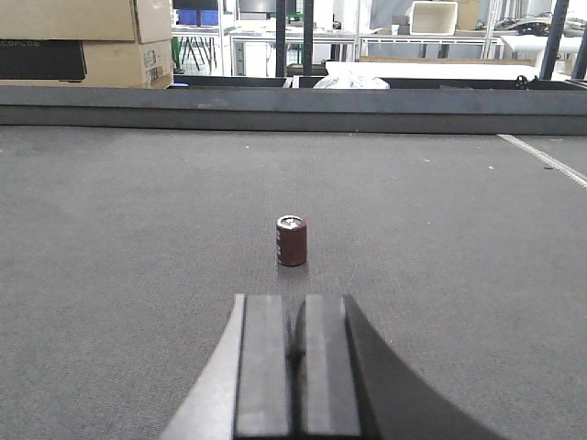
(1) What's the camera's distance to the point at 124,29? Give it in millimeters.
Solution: Maybe 858 mm.
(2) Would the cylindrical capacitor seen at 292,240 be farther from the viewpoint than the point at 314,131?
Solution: no
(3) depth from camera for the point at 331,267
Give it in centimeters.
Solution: Maybe 43.2 cm.
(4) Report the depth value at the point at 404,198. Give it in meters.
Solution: It's about 0.590 m away.
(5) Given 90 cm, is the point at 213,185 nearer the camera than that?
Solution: yes
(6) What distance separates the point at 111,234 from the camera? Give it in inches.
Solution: Close to 19.4 in.
